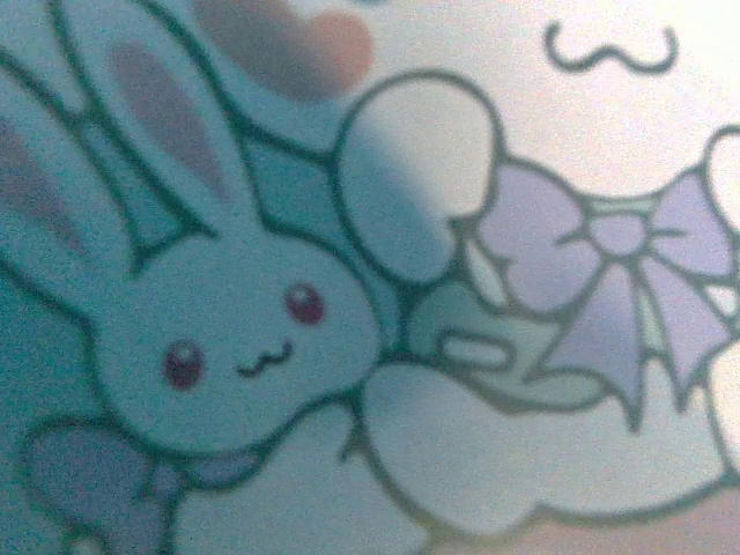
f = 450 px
Estimate the camera's range to the surface at x=586, y=453. (Unit: centimetres) Answer: 3.2 cm.
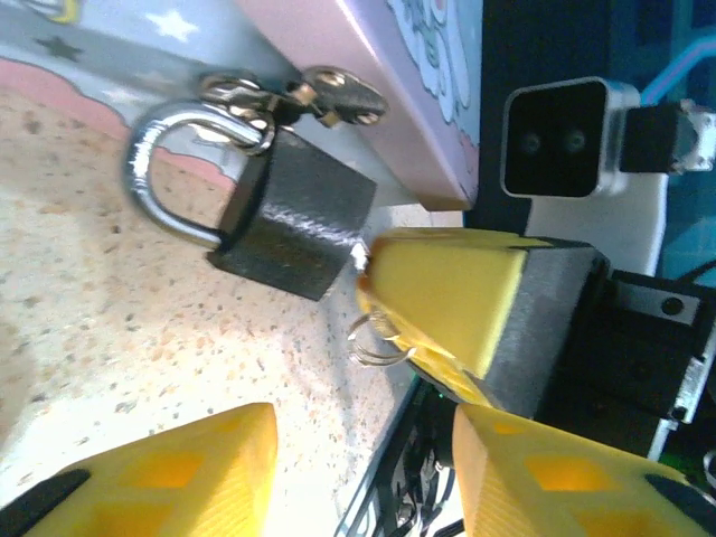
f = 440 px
Estimate the camera's range to the surface at x=134, y=217. (Unit: centimetres) Answer: 11.1 cm.
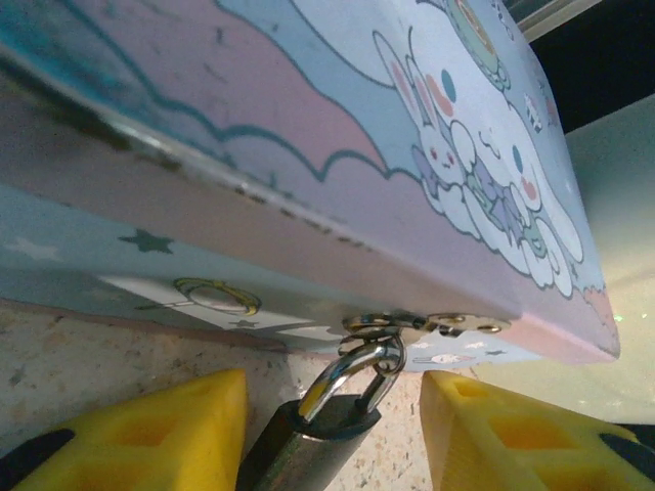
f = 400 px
Estimate the camera's range to the surface at x=528, y=26. (Unit: centimetres) Answer: 38.2 cm.
